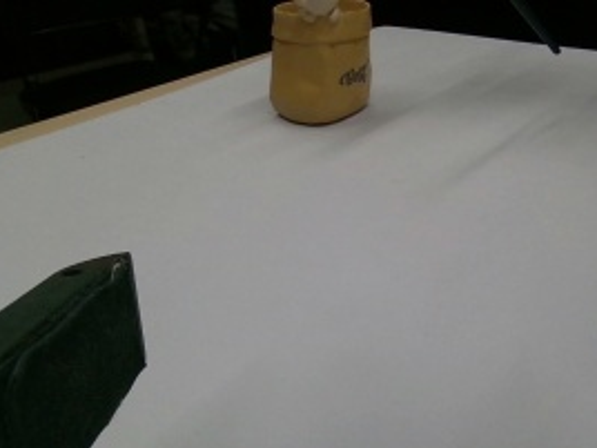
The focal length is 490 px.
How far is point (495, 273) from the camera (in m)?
0.230
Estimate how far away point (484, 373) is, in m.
0.181
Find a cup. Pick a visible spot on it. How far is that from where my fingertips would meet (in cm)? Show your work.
Where the fingertips would meet: pixel (386, 276), depth ~ 11.2 cm
Cup: pixel (319, 72), depth ~ 35.6 cm
Ahead = object depth - fingertip depth = 35.6 - 11.2 = 24.4 cm
Right of the fingertips ~ -2.7 cm
Down from the fingertips ~ -14.6 cm
Total distance = sqrt(ahead**2 + right**2 + down**2) = sqrt(24.4**2 + (-2.7)**2 + (-14.6)**2) = 28.6 cm
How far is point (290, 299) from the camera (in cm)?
21.8
